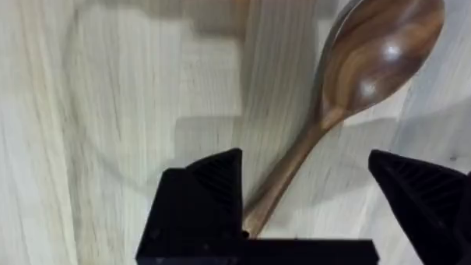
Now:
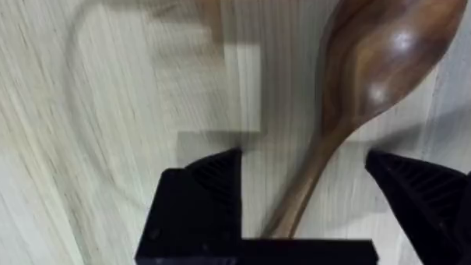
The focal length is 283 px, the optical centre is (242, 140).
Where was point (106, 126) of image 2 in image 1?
[124, 85]
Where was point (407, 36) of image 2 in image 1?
[393, 51]
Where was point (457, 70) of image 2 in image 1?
[424, 86]
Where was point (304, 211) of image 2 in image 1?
[287, 188]
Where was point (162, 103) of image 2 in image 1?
[181, 72]
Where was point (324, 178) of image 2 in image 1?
[308, 160]
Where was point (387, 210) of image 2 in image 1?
[354, 196]
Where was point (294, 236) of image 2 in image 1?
[274, 210]
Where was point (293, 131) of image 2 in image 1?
[289, 115]
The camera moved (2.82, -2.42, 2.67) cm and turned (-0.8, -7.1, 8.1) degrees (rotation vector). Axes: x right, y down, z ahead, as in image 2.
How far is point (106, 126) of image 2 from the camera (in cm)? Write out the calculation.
In image 1: (124, 85)
Lens distortion: small
With the camera's turn undone = (124, 85) rotated by (0.8, 7.1, -8.1) degrees = (157, 97)
Shift in x = 157 - 106 = 51 px
Pixels from centre = 157 - 242 = -85 px
Depth = (focal length * move right - pixels from centre * move ahead) / shift = (283 * 2.82 - (-85) * 2.67) / 51 = (798.06 - (-226.95)) / 51 = 1025.01 / 51 = 20.1 cm
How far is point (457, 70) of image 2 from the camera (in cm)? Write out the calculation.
In image 1: (424, 86)
Lens distortion: small
With the camera's turn undone = (424, 86) rotated by (0.8, 7.1, -8.1) degrees = (468, 46)
Shift in y = 46 - 70 = -24 px
Pixels from centre = 46 - 140 = -94 px
Depth = (focal length * move down - pixels from centre * move ahead) / shift = (283 * (-2.42) - (-94) * 2.67) / (-24) = (-684.86 - (-250.98)) / (-24) = -433.88 / (-24) = 18.1 cm
